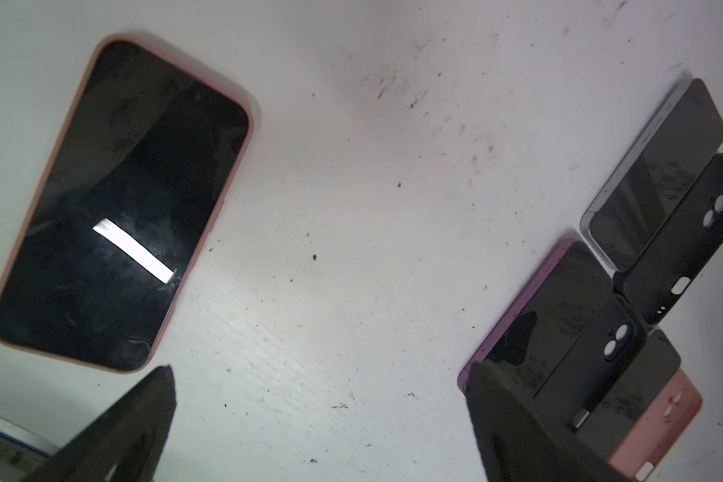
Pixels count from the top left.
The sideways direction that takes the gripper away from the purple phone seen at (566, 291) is left.
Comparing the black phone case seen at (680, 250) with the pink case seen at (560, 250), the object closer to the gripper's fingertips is the pink case.
